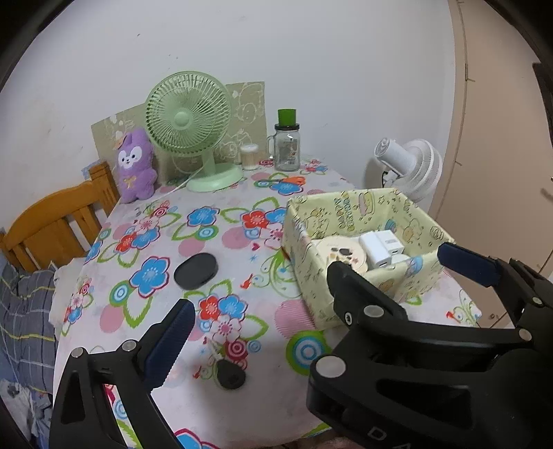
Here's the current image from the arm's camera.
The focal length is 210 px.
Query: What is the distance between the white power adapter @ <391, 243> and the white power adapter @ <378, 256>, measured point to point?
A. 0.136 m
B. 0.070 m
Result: B
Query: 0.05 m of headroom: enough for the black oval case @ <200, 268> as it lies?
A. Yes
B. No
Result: A
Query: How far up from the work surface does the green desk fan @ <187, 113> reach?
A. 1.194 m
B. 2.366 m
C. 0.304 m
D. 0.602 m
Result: C
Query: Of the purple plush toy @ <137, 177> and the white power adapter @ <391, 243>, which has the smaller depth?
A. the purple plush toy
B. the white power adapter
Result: B
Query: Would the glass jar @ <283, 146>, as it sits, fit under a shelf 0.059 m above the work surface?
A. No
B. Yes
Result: A
